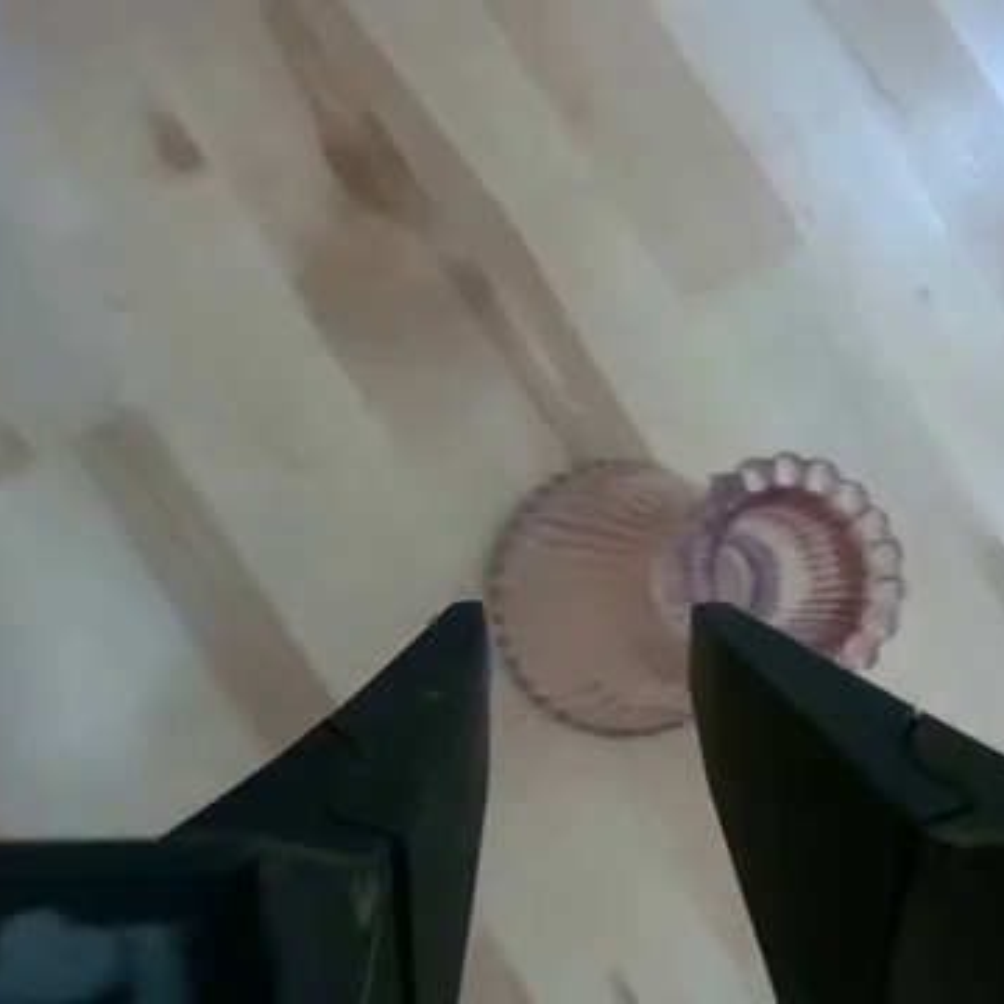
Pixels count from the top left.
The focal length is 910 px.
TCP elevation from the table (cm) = 11.5
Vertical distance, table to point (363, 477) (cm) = 0.0
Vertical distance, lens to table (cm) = 22.1
